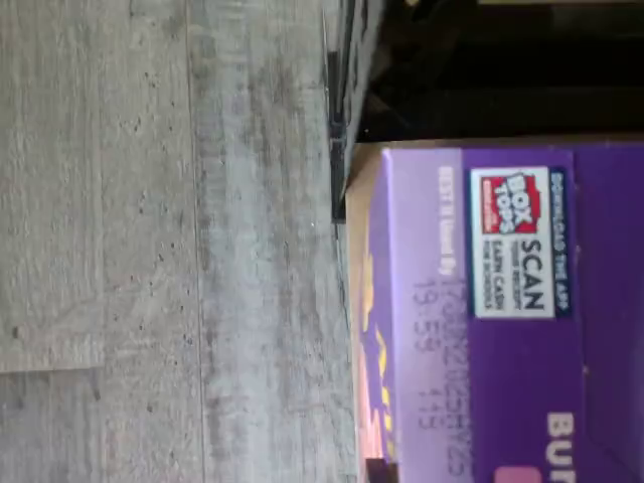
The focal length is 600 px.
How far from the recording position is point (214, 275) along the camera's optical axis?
0.375 m

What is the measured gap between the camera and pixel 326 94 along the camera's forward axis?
1.273ft

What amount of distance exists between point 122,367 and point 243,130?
16.3 centimetres

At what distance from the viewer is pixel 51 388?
36.5cm

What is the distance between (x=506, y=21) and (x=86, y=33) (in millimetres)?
270

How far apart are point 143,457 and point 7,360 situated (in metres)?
0.100

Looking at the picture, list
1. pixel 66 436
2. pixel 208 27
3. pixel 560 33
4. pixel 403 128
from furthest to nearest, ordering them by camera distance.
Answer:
pixel 208 27
pixel 66 436
pixel 403 128
pixel 560 33

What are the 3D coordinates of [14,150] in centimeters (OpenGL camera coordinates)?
(-19.5, 6.3, -37.7)

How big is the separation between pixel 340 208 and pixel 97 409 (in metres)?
0.188

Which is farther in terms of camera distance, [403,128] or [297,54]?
[297,54]

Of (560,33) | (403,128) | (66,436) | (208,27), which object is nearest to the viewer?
(560,33)

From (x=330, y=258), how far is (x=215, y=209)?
7.8cm

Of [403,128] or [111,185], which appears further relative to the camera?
[111,185]

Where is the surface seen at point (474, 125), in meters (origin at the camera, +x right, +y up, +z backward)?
(0.067, 0.059, -0.282)

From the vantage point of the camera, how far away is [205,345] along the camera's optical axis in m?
0.371

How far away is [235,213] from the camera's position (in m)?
0.379

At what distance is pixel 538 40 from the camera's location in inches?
9.49

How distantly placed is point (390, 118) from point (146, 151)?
0.173 m

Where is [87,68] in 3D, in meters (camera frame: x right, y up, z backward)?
(-0.153, 0.115, -0.383)

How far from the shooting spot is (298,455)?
1.206 feet

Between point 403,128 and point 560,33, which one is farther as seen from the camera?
point 403,128

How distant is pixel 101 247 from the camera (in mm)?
374

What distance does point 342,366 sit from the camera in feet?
1.225
